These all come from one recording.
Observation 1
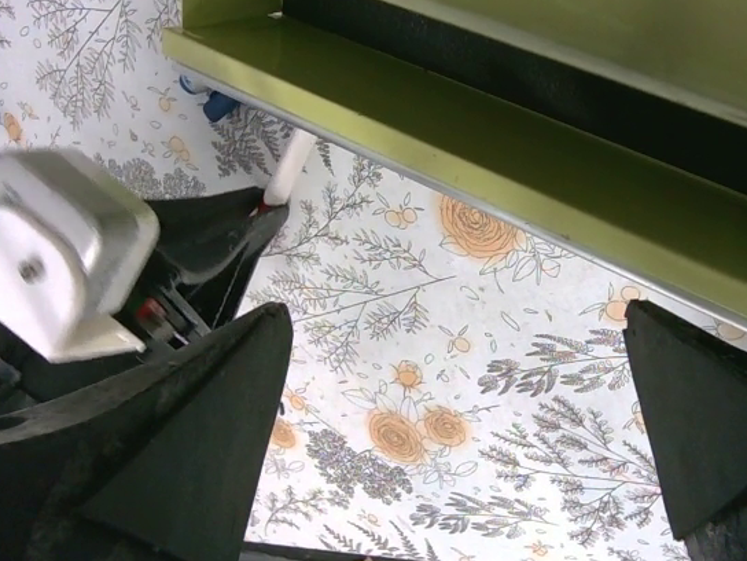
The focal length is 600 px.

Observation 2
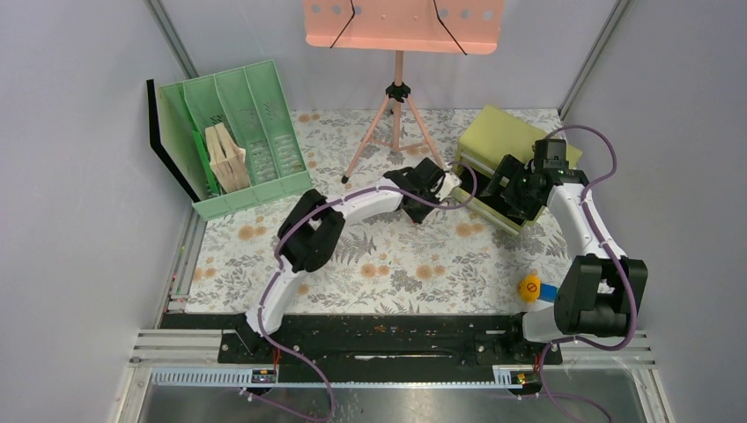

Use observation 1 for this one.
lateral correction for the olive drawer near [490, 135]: right
